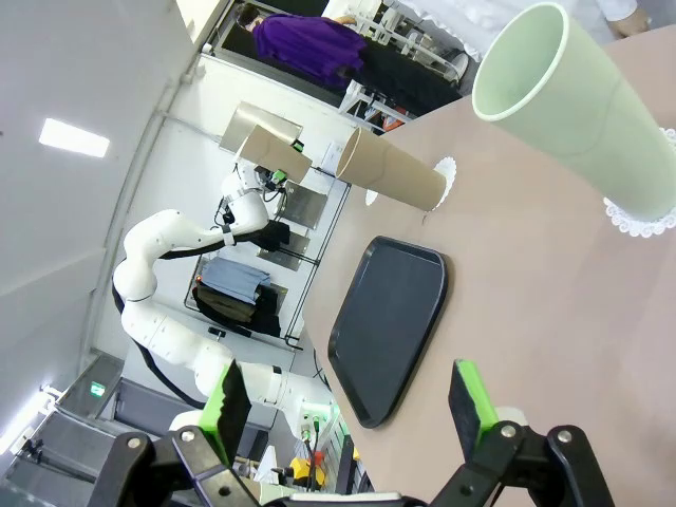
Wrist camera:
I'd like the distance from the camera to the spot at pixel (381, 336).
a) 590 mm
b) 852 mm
a)
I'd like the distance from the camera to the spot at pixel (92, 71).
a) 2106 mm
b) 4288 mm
a)
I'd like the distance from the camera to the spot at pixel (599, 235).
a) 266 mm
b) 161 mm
a)
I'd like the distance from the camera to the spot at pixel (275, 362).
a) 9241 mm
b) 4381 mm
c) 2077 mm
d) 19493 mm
b)
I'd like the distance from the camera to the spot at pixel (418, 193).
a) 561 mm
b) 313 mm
a)
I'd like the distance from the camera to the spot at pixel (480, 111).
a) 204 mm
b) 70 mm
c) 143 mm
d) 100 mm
a)
